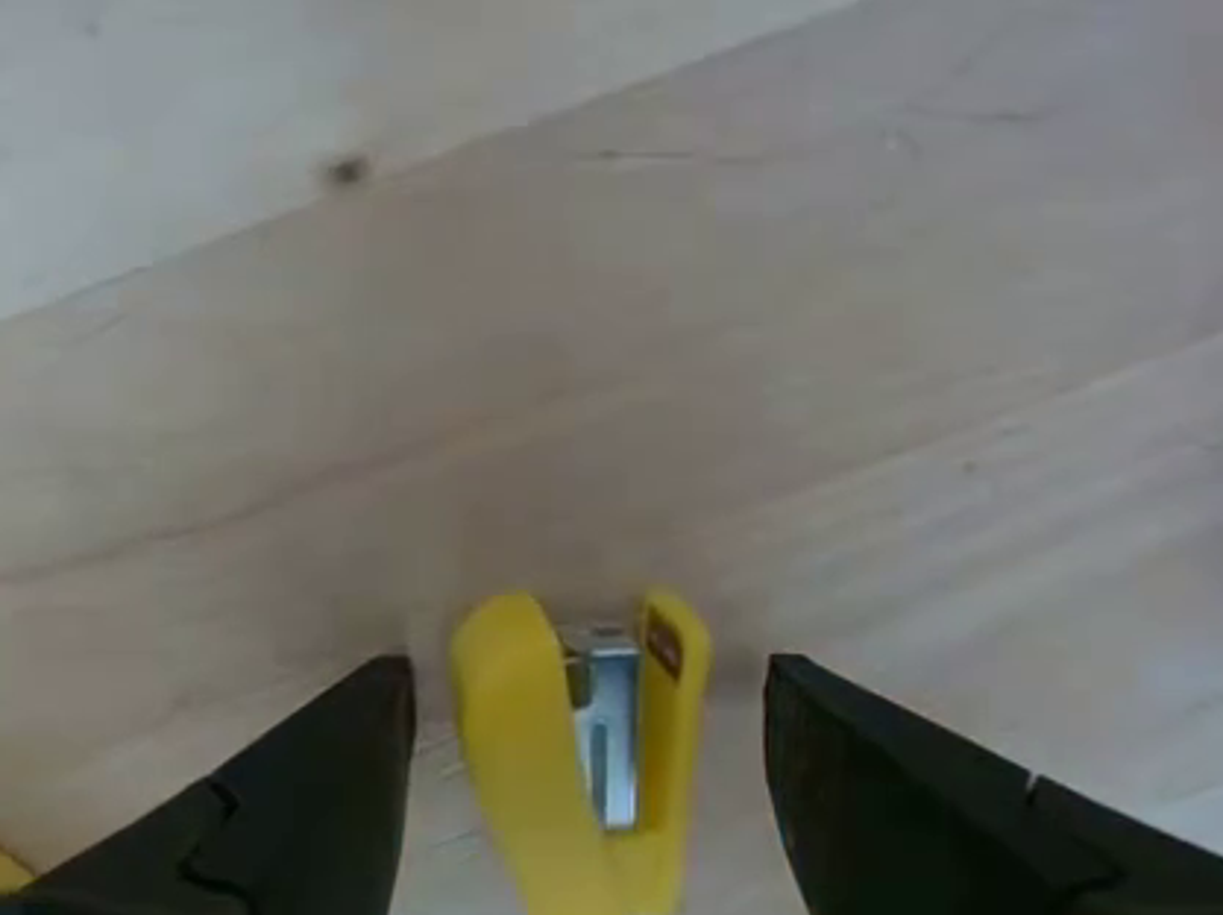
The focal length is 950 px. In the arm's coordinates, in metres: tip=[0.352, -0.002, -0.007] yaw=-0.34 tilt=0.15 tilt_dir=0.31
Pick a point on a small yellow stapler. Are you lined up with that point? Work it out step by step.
Small yellow stapler: at (576, 778)
Going straight down, the gripper lands at: (575, 689)
Error right in the picture ~ -0.003 m
Error up in the picture ~ -0.003 m
Picture right, in the arm's axes = (cos(yaw), sin(yaw)) = (cos(-0.34), sin(-0.34)) = (0.943, -0.333)
Picture up, in the arm's axes = (-sin(yaw), cos(yaw)) = (0.333, 0.943)
Move = error right * picture right + error up * picture up = -0.003 * (0.943, -0.333) + (-0.003) * (0.333, 0.943) = (-0.004, -0.002) m
Goal = tip + move = (0.352, -0.002) + (-0.004, -0.002) = (0.348, -0.004) m
Distance to move = sqrt((-0.004)**2 + (-0.002)**2) = 0.004 m
Lined up (within 0.02 m)? 0.004 < 0.02, so yes
